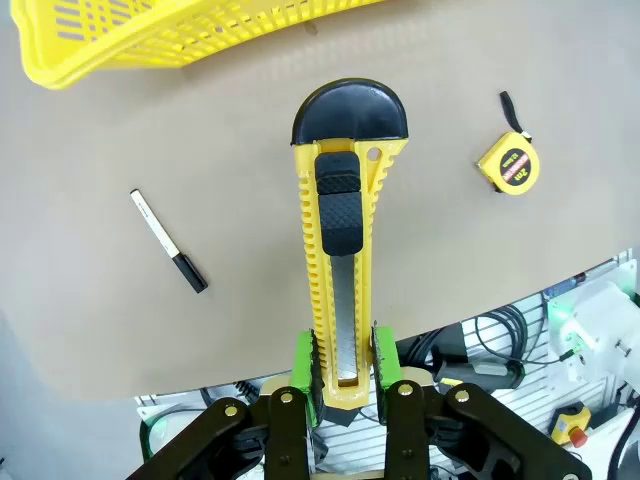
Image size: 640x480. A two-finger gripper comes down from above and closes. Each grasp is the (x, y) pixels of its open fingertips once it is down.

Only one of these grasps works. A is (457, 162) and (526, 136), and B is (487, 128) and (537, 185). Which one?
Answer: B

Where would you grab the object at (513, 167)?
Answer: [[491, 129], [525, 194]]

